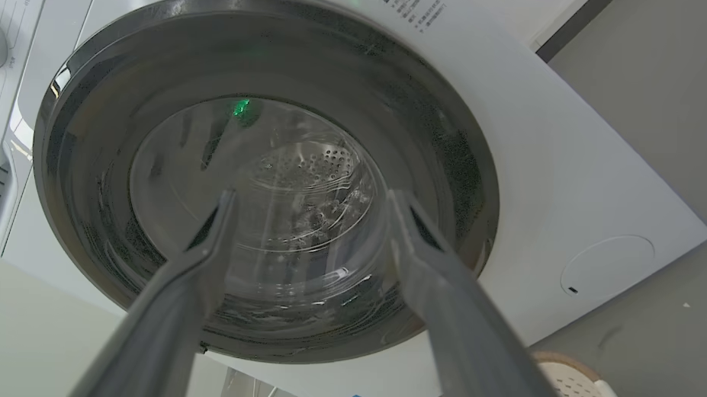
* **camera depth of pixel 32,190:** 412 millimeters
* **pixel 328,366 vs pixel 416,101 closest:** pixel 416,101
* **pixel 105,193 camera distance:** 399 millimeters
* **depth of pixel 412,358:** 624 millimeters
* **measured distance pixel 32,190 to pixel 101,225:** 100 millimeters
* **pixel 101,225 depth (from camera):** 419 millimeters
